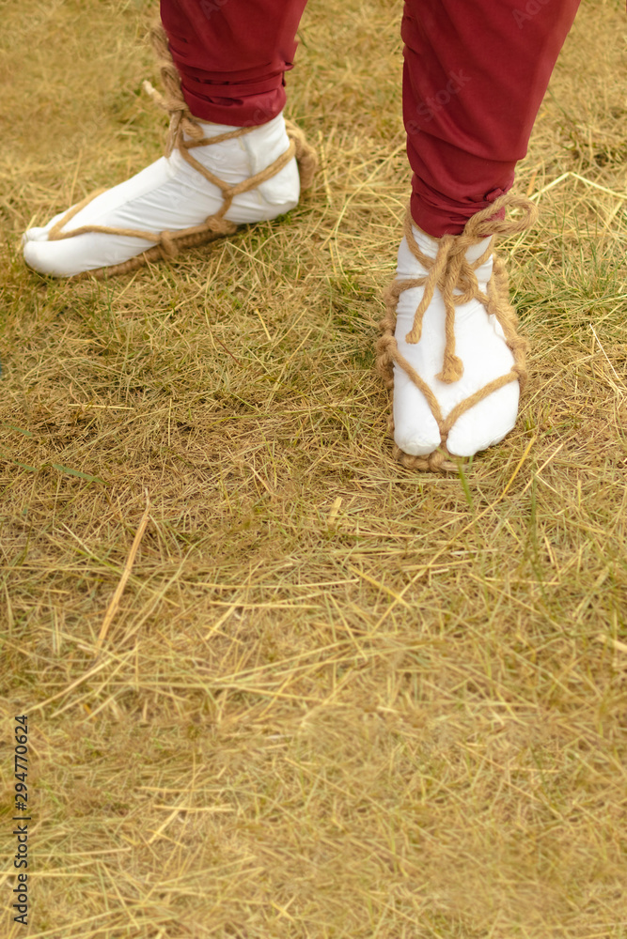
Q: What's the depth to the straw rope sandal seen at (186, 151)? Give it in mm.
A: 847 mm
